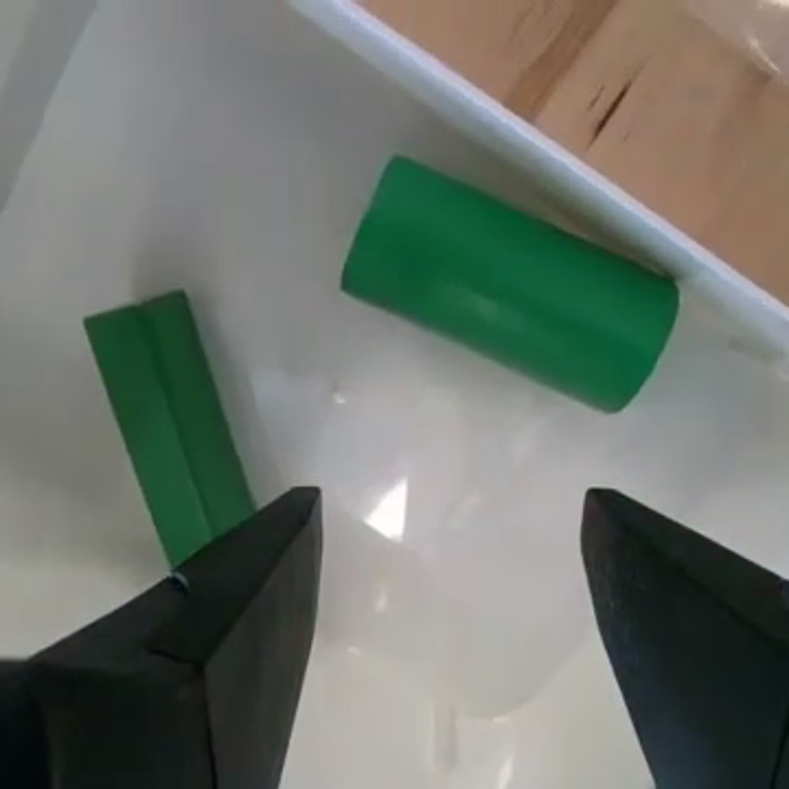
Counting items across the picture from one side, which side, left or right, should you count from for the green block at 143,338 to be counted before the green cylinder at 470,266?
left

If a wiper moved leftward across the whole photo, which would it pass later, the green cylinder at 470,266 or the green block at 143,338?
the green block

